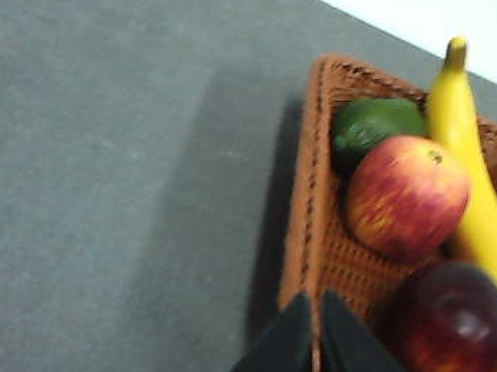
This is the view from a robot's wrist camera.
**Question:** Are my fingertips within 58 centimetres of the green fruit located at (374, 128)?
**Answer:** Yep

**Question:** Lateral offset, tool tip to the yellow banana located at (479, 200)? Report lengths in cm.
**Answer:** It comes to 10.3 centimetres to the right.

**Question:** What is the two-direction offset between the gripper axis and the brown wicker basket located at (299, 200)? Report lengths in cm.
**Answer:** It's 1.0 centimetres to the left and 6.1 centimetres down in the gripper's frame.

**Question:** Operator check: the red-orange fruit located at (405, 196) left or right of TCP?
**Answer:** Confirmed: right.

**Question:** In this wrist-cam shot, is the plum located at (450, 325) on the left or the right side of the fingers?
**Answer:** Should be right.

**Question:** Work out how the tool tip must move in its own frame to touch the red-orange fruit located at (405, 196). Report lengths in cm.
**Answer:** In the gripper's frame, the offset from the fingertips to the red-orange fruit located at (405, 196) is 4.8 centimetres to the right, 7.7 centimetres down and 22.6 centimetres forward.

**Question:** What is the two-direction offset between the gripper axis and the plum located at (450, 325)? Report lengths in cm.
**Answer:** Aligning the claw with the plum located at (450, 325) in the end effector's frame takes 6.0 centimetres to the right and 10.6 centimetres down.

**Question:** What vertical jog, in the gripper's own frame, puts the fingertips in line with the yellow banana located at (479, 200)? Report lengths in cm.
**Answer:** The up/down move of the end effector in its own frame that lines it up with the yellow banana located at (479, 200) is 10.3 centimetres down.

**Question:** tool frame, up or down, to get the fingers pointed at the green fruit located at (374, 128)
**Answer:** In the gripper frame, the vertical direction toward the green fruit located at (374, 128) is down.

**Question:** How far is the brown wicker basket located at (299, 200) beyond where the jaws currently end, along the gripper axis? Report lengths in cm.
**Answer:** That'd be 18.5 centimetres.

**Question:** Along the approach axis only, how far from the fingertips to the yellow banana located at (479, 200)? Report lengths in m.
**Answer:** Close to 0.279 metres.

